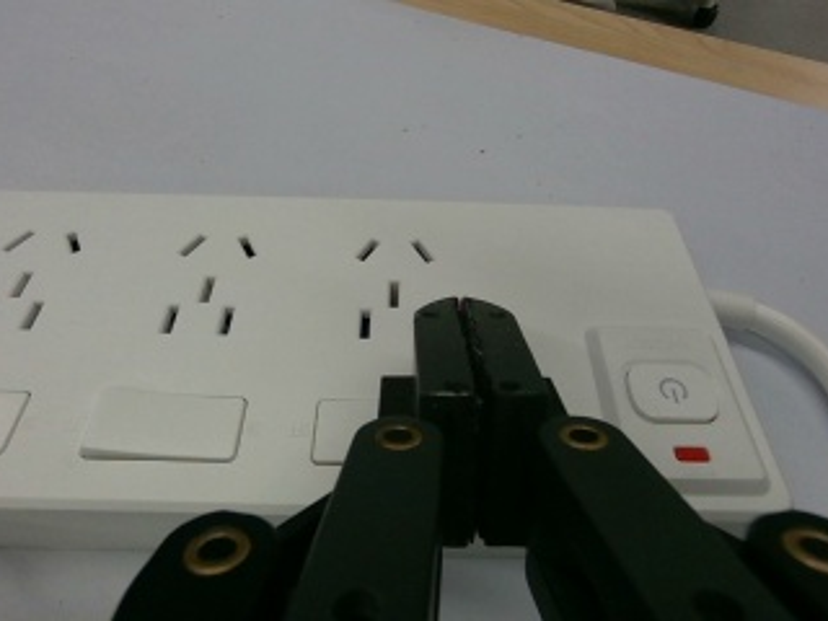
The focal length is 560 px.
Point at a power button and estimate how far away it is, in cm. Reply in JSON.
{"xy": [671, 389], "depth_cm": 11.5}
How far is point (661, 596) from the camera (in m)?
0.048
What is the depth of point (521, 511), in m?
0.078
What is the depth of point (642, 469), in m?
0.065
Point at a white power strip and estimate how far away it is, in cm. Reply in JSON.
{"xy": [135, 348], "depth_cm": 12.1}
